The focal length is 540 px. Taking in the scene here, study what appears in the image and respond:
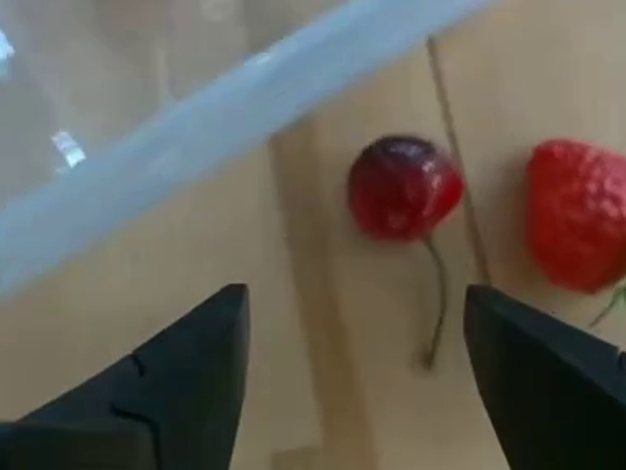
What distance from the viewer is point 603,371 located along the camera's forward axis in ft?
0.23

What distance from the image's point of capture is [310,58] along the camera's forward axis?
5.36 inches

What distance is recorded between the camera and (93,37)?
0.14 m

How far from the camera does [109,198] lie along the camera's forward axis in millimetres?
132

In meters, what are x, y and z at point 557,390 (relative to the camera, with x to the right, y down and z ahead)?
(0.035, 0.022, 0.076)

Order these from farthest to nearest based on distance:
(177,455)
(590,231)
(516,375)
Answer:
(590,231)
(516,375)
(177,455)

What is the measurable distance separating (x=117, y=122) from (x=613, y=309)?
13.3 centimetres

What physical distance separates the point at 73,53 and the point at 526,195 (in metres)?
0.12

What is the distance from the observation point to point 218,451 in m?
0.08

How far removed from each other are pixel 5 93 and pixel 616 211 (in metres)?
0.15

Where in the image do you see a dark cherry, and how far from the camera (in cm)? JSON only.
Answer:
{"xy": [404, 188], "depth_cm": 11.9}

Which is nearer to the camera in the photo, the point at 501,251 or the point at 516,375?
the point at 516,375

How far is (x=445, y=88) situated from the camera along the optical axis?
136 millimetres

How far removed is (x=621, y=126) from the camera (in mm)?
136

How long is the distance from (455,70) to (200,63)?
6.6 centimetres

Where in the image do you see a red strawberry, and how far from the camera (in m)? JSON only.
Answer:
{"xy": [602, 218], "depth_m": 0.116}

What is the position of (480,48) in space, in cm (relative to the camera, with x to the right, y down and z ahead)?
(4.3, -4.8, 13.6)

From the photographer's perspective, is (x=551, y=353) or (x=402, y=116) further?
(x=402, y=116)

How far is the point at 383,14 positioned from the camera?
13.7 cm
